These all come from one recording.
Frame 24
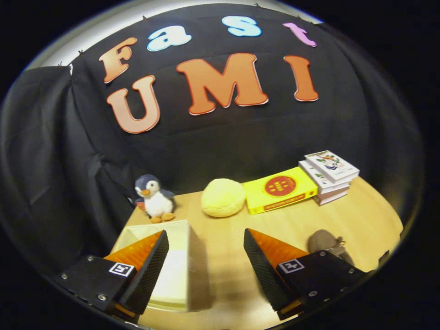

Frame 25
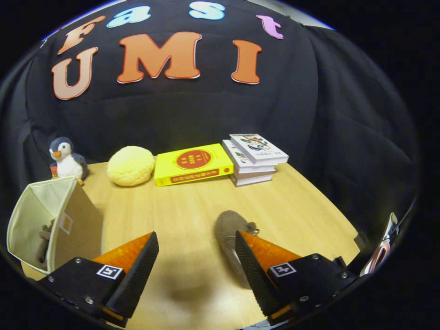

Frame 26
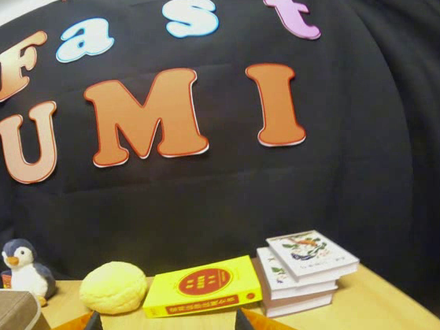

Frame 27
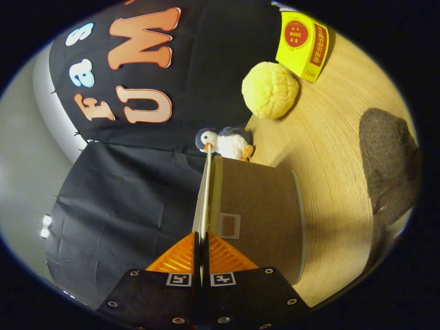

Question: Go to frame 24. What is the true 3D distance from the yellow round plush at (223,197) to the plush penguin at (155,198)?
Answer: approx. 26.5 centimeters

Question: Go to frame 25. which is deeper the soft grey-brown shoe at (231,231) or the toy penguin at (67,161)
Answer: the toy penguin

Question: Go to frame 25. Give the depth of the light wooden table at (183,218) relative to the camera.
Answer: approx. 37.5 centimeters

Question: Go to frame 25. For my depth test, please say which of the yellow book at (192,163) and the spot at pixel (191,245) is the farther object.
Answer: the yellow book at (192,163)

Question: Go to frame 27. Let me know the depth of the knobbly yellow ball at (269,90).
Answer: approx. 26.8 centimeters

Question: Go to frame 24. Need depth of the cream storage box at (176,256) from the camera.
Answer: approx. 36.9 centimeters

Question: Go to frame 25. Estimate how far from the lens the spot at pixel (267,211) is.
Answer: approx. 42.2 centimeters

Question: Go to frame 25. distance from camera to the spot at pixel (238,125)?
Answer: approx. 77.7 centimeters

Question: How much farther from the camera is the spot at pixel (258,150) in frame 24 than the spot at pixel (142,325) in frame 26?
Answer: 29.7 centimeters

